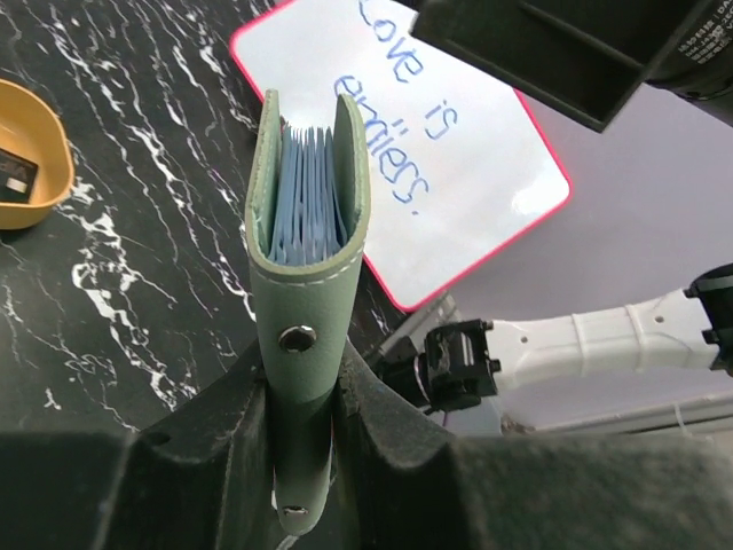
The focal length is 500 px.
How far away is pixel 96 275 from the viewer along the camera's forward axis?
37.0 cm

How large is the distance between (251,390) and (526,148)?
26.45 inches

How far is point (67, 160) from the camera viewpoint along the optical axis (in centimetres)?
34.0

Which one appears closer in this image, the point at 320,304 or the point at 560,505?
the point at 560,505

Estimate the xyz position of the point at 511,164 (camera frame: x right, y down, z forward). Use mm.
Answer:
(192, -148, 689)

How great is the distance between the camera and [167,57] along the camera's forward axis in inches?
20.95

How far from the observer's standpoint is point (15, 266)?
0.322 m

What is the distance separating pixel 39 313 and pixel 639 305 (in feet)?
1.723

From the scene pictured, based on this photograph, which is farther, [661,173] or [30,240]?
[661,173]

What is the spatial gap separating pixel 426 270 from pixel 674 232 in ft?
1.092

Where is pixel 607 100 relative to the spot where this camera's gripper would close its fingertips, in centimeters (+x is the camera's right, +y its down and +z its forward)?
(10.6, -8.3, 4.2)

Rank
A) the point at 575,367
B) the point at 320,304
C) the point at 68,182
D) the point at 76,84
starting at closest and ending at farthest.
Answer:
the point at 320,304 < the point at 68,182 < the point at 76,84 < the point at 575,367

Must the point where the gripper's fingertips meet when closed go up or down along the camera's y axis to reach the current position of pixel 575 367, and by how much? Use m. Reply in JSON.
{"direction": "down", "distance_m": 0.072}

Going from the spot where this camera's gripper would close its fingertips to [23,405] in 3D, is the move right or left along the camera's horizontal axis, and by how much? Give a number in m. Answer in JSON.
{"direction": "left", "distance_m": 0.203}

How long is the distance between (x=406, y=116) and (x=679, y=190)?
0.367m

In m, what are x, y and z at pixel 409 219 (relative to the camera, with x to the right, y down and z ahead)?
(0.054, -0.073, 0.662)

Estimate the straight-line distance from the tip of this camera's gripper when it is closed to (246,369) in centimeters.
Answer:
4.6

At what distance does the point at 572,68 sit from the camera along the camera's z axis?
0.612 feet

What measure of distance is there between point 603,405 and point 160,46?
2.632 ft

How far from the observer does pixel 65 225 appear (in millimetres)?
364

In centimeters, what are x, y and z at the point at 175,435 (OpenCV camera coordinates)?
(-2.7, 2.3, 6.8)

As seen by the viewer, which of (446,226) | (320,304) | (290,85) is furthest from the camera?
(446,226)

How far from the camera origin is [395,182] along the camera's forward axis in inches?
25.79

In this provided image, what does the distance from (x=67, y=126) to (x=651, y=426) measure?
83.3cm

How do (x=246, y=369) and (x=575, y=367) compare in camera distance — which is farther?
(x=575, y=367)

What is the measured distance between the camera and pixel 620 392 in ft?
2.601

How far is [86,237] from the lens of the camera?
1.229 feet
